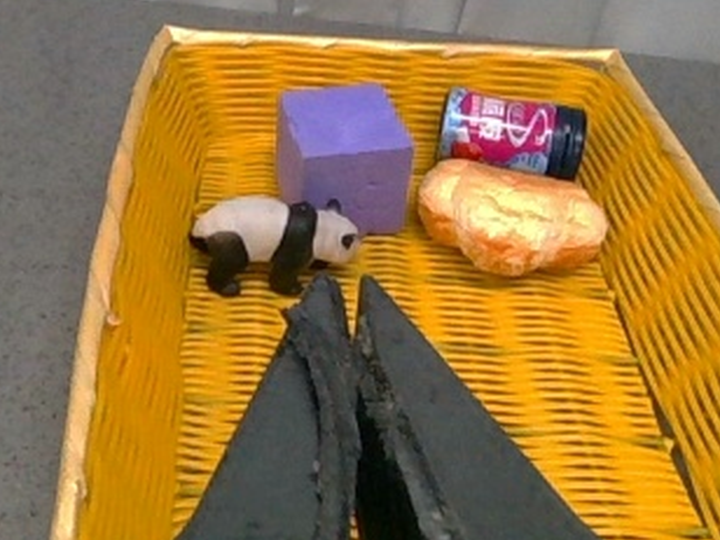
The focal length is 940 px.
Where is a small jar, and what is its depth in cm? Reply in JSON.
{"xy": [534, 136], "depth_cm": 51.0}
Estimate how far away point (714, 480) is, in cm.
37.6
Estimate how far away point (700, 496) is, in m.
0.377
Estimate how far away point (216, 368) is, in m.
0.420
